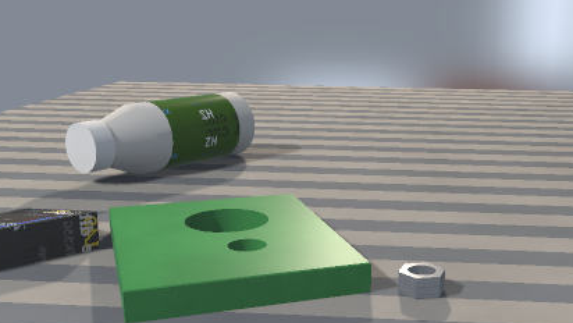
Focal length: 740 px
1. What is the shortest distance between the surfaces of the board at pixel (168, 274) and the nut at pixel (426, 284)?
1.0 cm
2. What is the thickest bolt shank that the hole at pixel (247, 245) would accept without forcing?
1.6 cm
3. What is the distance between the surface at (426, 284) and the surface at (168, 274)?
9.4 cm
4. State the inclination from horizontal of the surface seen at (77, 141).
90 degrees
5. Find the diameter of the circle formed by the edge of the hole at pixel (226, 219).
3.7 cm
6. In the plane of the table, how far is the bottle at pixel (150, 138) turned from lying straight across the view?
49 degrees
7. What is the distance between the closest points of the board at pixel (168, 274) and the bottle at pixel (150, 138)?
8.9 cm
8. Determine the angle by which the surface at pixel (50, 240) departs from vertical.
0 degrees
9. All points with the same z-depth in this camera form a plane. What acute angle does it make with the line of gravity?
12 degrees
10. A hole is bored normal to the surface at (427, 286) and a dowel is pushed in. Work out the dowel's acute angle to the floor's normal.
90 degrees
